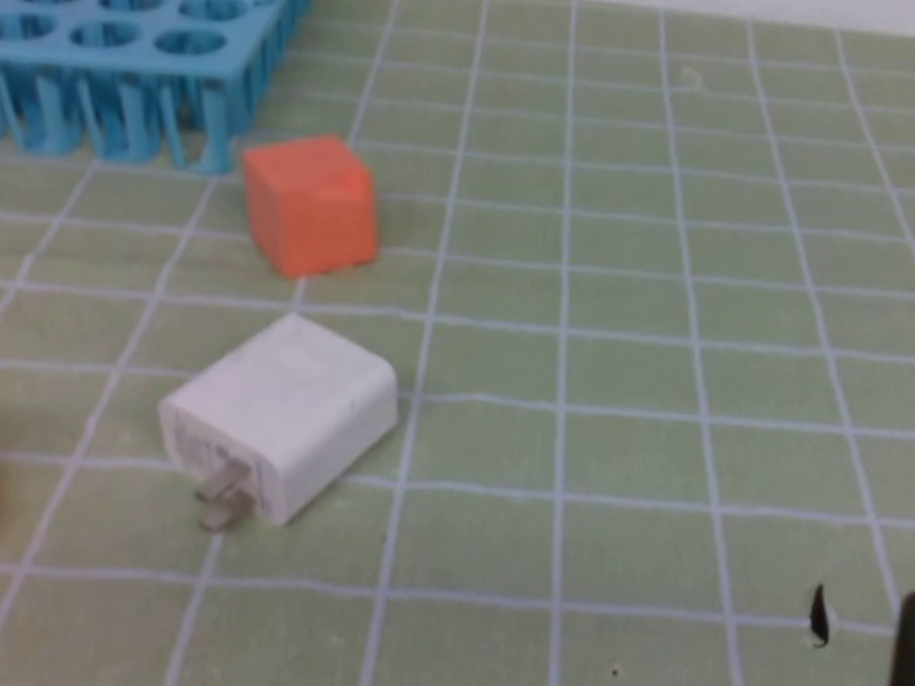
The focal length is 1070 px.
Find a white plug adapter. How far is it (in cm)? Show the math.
Pixel: (279, 417)
Edges: (197, 479), (376, 355)
Size in the image = √((376 − 197)² + (479 − 355)²) = 218 px
Real size ≈ 6.4 cm
Distance from the camera = focal length × real size / size in the image = 1070 × 6.4 / 218 = 31.4 cm
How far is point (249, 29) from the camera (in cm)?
43.9
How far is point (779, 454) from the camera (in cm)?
35.5
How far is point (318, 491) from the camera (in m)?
0.318
